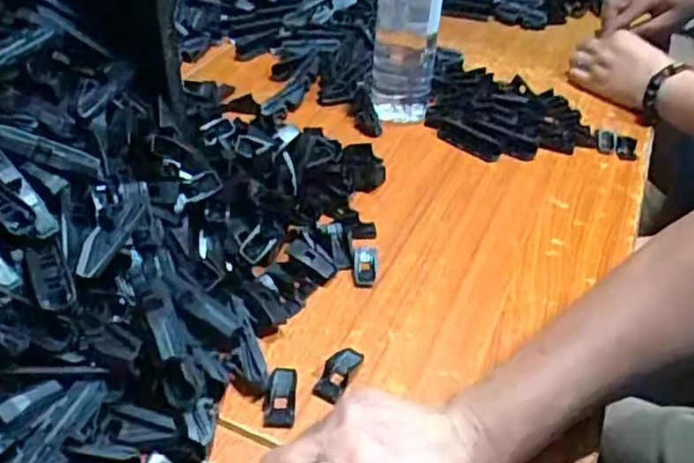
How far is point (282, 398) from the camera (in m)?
0.406
